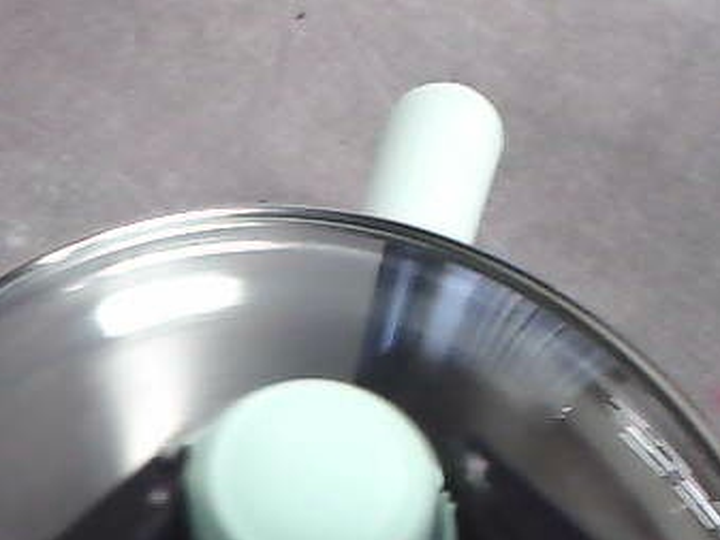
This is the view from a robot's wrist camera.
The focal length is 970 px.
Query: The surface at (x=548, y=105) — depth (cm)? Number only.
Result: 44.7
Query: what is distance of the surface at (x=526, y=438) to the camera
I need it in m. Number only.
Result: 0.176
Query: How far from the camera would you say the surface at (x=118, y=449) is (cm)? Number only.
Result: 16.9
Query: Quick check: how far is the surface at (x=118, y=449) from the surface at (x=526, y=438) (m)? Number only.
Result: 0.072
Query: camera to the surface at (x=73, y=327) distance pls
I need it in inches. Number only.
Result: 6.9
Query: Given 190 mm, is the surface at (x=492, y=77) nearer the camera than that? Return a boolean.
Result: False
